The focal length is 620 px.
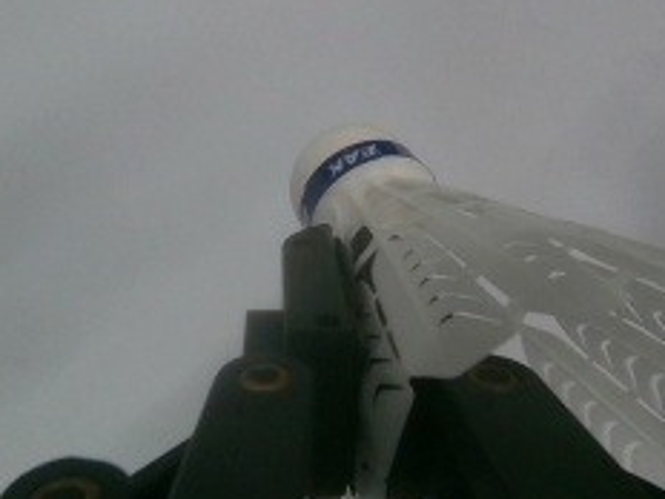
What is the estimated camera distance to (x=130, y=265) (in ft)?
0.68

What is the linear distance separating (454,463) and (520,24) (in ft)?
1.01

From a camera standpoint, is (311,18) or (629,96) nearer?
(311,18)

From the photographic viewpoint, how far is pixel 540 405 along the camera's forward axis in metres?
0.07

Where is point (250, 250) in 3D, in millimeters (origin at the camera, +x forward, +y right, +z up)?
(228, -31, 0)

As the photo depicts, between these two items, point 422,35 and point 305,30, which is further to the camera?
point 422,35

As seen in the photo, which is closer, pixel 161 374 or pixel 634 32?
pixel 161 374

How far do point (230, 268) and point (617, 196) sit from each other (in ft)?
0.67

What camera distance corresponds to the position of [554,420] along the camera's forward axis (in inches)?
2.72

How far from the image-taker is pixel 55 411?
0.18 meters

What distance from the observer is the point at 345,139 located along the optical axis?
0.15 metres

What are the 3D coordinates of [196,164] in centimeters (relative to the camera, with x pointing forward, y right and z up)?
(22.9, -5.1, 3.2)

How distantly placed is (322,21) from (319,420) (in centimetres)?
23.1

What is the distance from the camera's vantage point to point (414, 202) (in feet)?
0.41

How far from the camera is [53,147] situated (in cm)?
20.7

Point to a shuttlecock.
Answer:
[474,276]

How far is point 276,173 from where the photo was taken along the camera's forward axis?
0.794 feet

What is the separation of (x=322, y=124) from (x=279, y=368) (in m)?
0.20
